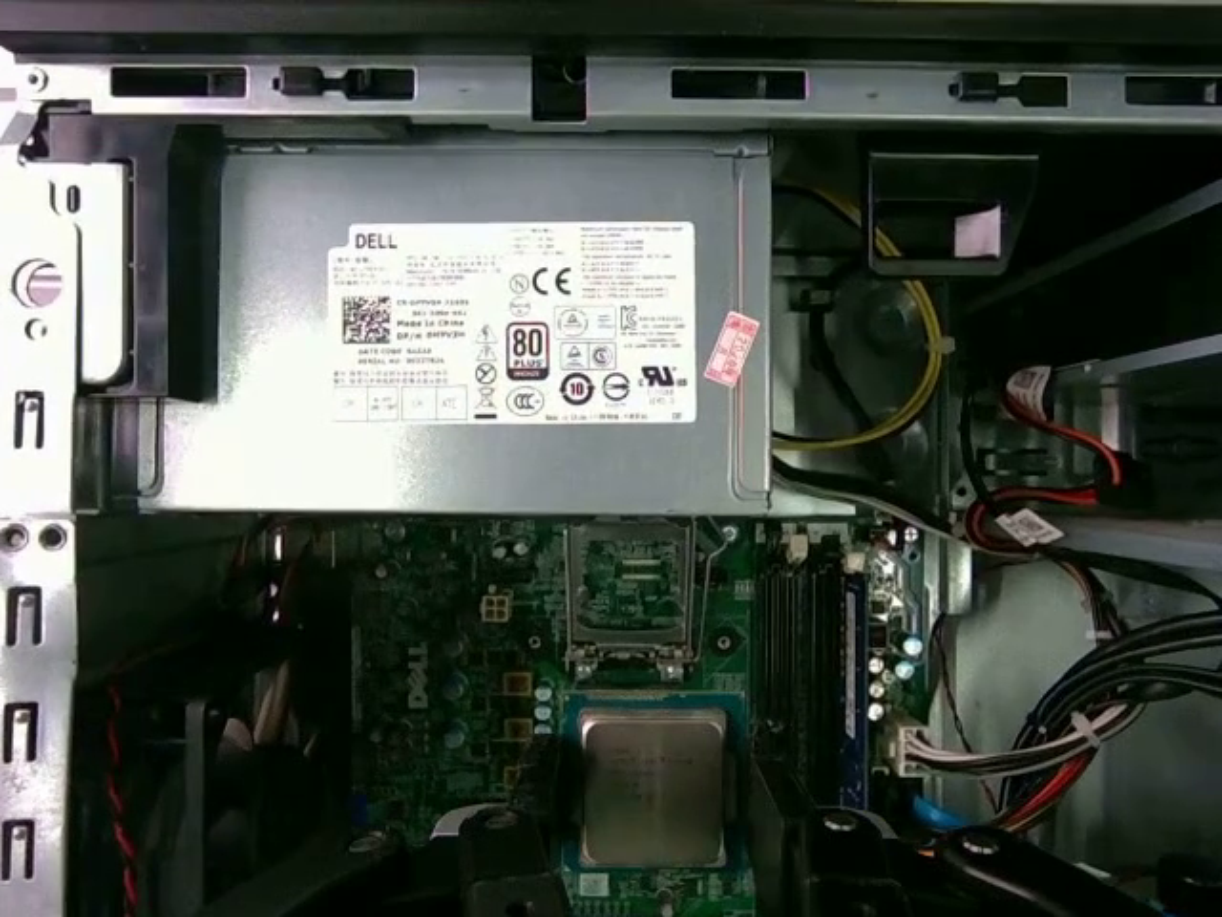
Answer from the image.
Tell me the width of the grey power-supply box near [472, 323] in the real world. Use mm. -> roughly 78 mm
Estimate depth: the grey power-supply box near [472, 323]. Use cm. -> roughly 15.9 cm
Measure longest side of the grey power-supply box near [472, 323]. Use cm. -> roughly 11.5 cm
